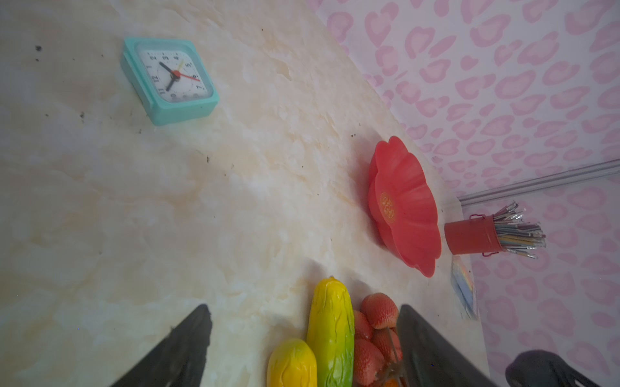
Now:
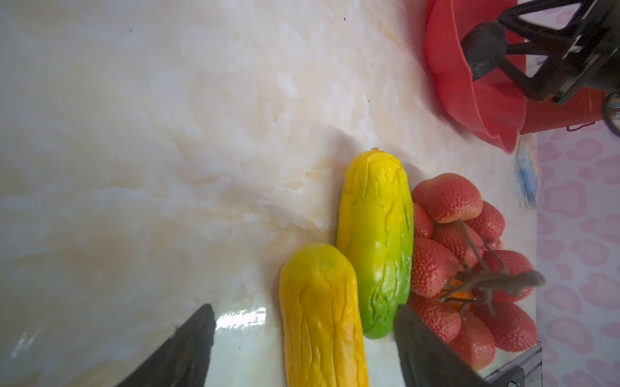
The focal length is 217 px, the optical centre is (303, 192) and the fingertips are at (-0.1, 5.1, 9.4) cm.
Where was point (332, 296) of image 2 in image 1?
[301, 374]
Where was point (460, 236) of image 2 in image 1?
[387, 339]
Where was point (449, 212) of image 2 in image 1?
[379, 321]
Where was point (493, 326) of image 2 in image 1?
out of view
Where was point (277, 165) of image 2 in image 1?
[274, 284]
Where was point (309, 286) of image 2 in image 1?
[288, 367]
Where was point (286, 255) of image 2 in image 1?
[273, 346]
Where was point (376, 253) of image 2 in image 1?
[329, 347]
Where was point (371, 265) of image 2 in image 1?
[326, 356]
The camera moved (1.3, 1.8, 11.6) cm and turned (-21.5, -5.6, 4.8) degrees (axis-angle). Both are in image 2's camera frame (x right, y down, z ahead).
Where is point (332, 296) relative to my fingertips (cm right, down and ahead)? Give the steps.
Same point in image 1: (301, 374)
Lens distortion: small, but non-square pixels can throw off triangulation
Depth ≈ 11.1 cm
Right of the camera ≈ 1.5 cm
Down from the camera ≈ 5.0 cm
Offset = (right, down, depth) − fingertips = (1.5, 5.0, 11.1) − (-0.1, 5.1, 9.4) = (1.6, -0.1, 1.7) cm
Between the fingers? no
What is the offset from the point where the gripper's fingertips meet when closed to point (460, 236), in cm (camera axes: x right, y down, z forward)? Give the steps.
Same point in image 1: (387, 339)
Lens distortion: small
Corrected for the turn = (387, 339) rotated by (21.5, 5.6, -4.8) degrees = (405, 237)
Shift in x = 405 − 460 = -55 px
Pixels from centre = 405 − 303 = 102 px
Depth = (focal length × move right − pixels from centre × move ahead) ÷ shift = (217 × 1.3 − 102 × 11.6) ÷ (-55) = (282.1 − 1183.2) ÷ (-55) = -901.1 ÷ (-55) = 16.4 cm
Right of the camera ≈ 11.9 cm
Down from the camera ≈ 3.1 cm
Offset = (right, down, depth) − fingertips = (11.9, 3.1, 16.4) − (-0.1, 5.1, 9.4) = (12.0, -2.0, 7.0) cm
Between the fingers? no
